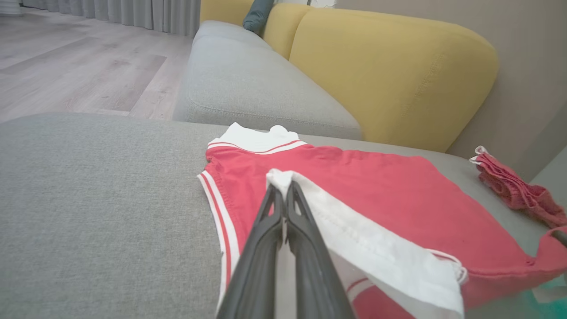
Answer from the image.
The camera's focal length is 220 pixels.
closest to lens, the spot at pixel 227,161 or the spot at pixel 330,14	the spot at pixel 227,161
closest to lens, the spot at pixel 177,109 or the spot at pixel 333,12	the spot at pixel 177,109
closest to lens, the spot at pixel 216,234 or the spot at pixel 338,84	the spot at pixel 216,234
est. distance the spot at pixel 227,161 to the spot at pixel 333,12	47.0 inches
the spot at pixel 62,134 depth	10.4 inches
